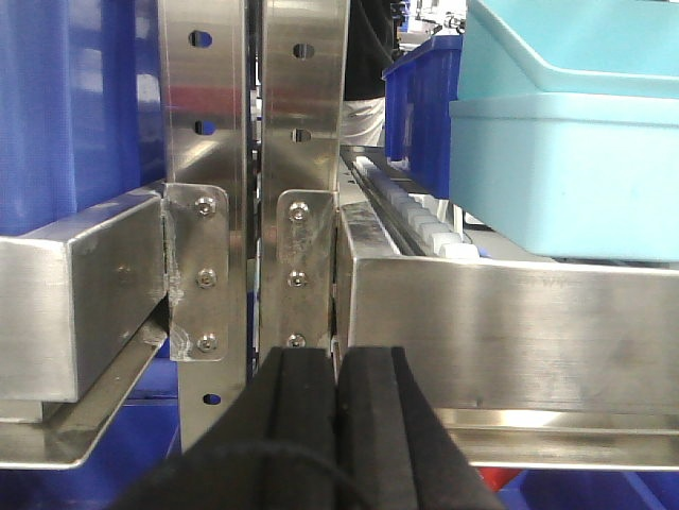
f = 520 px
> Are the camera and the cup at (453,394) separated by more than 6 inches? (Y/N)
No cup in view, so I can't say.
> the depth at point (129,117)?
About 13.6 inches.
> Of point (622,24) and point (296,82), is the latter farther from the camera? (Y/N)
N.
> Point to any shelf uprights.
(292,162)
